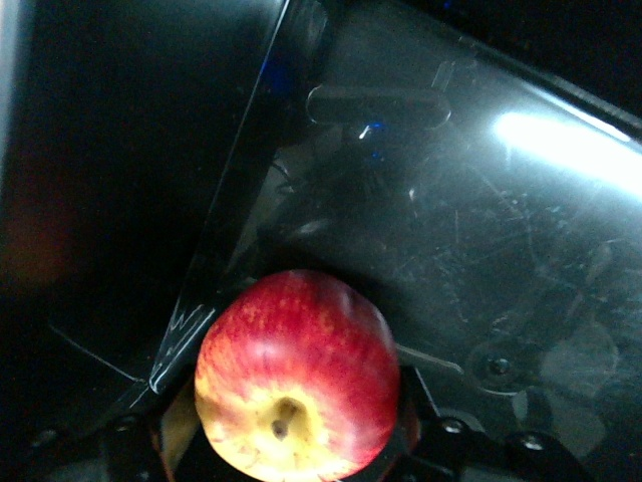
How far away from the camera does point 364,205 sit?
158 millimetres

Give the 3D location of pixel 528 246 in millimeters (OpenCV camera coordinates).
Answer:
(81, 0, 153)

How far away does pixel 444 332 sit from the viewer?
17.1 cm

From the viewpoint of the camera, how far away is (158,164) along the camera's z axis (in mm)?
115

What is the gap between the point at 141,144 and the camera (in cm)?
10.2

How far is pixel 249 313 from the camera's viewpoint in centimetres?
12.6

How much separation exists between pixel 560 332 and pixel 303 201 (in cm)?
12.1

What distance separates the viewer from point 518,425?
17.9cm

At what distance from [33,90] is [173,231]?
8.3cm

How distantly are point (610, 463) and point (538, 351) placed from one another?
66 millimetres

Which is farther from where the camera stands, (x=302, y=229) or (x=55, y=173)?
(x=302, y=229)

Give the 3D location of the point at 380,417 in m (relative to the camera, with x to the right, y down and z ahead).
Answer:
(0.018, 0.054, 0.122)

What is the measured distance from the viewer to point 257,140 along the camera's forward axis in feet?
0.51

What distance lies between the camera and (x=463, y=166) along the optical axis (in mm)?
147

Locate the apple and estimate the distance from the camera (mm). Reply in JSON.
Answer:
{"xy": [296, 373], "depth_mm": 117}

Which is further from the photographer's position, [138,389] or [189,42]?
[138,389]

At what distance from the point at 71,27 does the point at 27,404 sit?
0.11 metres

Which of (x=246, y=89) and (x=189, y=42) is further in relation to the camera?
(x=246, y=89)
